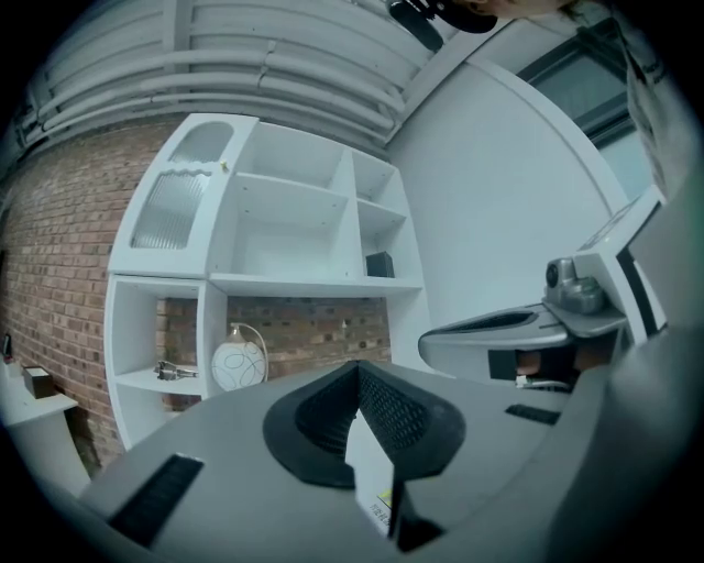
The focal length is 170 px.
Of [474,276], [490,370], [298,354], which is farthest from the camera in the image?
[474,276]

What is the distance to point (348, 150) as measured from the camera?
62.8 cm

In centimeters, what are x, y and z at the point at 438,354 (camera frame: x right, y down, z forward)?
(5.9, 5.2, 10.1)

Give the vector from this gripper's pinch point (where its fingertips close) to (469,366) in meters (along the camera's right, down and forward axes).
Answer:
(0.063, 0.000, -0.028)

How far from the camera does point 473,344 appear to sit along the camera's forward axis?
0.080m

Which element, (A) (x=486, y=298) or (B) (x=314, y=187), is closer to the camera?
(B) (x=314, y=187)

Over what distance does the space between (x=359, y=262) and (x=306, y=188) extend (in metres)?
0.293

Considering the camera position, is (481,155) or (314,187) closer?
(314,187)

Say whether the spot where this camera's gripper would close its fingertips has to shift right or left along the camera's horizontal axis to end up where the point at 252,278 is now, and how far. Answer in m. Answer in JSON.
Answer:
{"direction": "left", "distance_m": 0.239}

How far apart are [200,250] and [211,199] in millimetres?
140

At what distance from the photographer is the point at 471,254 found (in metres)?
0.746

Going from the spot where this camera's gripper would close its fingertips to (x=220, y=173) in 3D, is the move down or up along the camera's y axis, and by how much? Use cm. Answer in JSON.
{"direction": "up", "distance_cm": 34.8}

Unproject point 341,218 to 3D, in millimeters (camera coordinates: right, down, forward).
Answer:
(-42, -231, 606)

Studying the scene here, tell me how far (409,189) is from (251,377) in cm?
135.5

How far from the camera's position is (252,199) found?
49.0 centimetres

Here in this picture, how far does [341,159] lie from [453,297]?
0.898 metres

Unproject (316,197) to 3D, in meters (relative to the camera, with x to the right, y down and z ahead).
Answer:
(-0.125, -0.282, 0.531)

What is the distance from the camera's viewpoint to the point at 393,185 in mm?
765

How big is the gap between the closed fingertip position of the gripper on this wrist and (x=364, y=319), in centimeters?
70.2

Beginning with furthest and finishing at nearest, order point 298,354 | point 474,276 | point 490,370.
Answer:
point 474,276 → point 298,354 → point 490,370

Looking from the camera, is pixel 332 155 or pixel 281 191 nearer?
pixel 281 191

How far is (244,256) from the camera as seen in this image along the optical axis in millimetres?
559

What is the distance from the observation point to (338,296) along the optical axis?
2.214ft

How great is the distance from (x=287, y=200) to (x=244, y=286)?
328 millimetres

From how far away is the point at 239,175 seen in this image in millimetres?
384

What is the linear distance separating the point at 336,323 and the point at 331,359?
15.6 cm

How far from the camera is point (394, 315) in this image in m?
0.748
